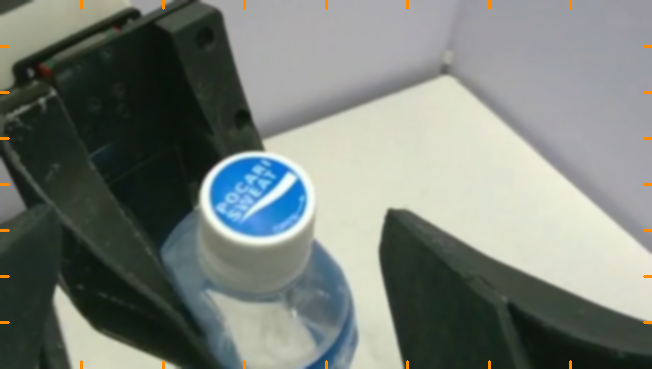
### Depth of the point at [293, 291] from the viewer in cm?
17.5 cm.

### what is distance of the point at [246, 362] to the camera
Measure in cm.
19.0 cm.

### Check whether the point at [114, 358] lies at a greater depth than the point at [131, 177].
Yes.

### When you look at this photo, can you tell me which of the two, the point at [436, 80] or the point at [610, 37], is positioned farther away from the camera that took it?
The point at [436, 80].

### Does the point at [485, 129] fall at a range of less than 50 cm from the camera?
No.

